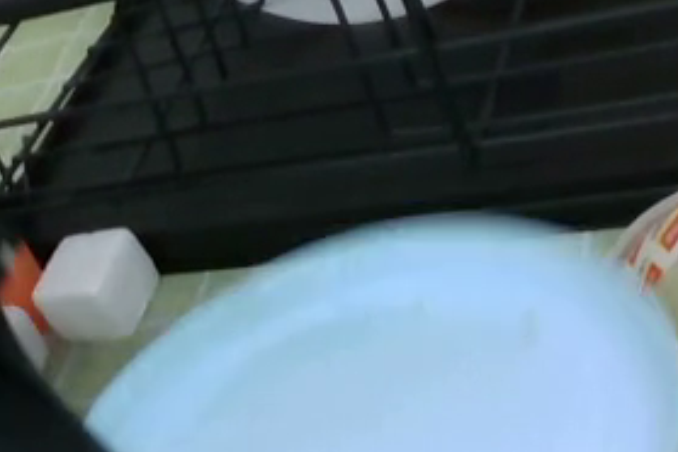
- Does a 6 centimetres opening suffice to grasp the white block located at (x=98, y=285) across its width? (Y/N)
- Y
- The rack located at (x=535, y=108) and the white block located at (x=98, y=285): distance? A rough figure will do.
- approx. 17 centimetres
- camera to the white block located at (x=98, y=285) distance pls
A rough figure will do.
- approx. 54 centimetres
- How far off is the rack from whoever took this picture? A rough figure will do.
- approx. 51 centimetres
